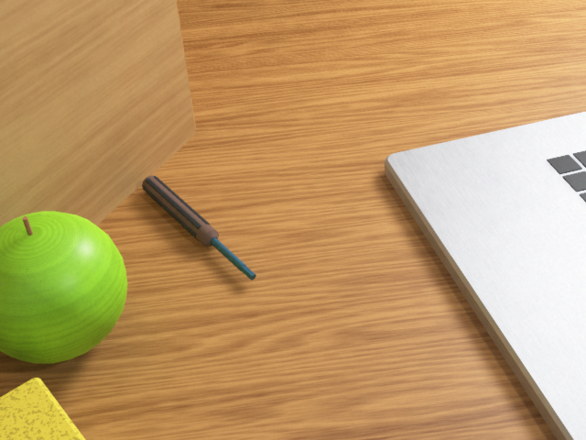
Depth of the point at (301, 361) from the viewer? 40.3 centimeters.
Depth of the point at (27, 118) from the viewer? 41.4 centimeters.
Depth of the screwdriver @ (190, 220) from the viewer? 47.4 centimeters.
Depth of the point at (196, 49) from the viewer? 66.3 centimeters.
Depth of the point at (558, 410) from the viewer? 35.9 centimeters.
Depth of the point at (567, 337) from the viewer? 39.1 centimeters.
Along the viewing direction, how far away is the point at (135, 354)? 41.2 centimeters.
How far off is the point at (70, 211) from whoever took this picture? 46.7 centimeters.
